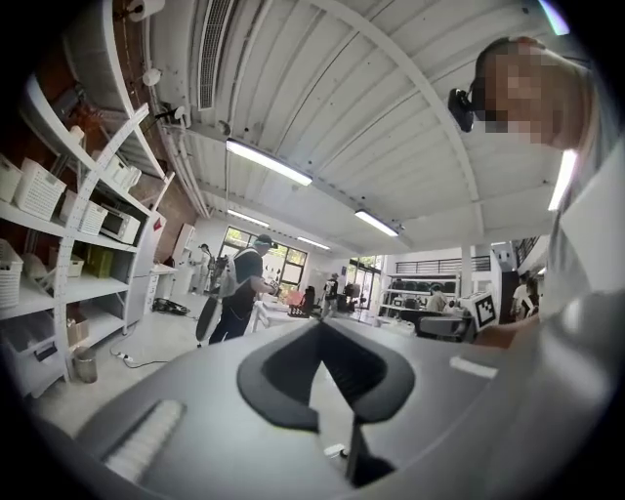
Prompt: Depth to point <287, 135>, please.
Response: approx. 1.63 m

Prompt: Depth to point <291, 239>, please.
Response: approx. 5.15 m

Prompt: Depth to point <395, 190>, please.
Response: approx. 2.19 m

